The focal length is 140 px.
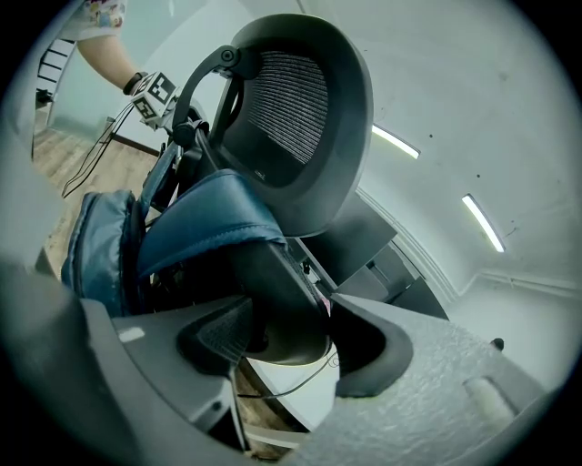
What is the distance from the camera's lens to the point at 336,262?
477mm

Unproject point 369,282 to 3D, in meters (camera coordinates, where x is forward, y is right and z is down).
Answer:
(0.605, 0.389, 0.264)

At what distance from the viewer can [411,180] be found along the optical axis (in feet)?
7.806

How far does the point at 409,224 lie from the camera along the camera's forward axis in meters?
2.419

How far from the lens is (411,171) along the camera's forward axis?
2.325m

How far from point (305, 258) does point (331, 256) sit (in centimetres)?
15.0

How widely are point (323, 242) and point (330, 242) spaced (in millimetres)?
28

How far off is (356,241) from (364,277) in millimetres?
276

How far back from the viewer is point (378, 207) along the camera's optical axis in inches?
107.08

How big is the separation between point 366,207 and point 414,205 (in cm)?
308.6

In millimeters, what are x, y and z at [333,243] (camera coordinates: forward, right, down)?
(501, 157, 52)

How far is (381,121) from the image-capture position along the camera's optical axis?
2038 millimetres

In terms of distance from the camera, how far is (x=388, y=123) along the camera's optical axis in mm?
1933

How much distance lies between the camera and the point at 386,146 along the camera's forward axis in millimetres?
2523

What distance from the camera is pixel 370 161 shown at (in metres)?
2.938

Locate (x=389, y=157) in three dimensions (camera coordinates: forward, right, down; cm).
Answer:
(262.7, 231.9, -169.1)
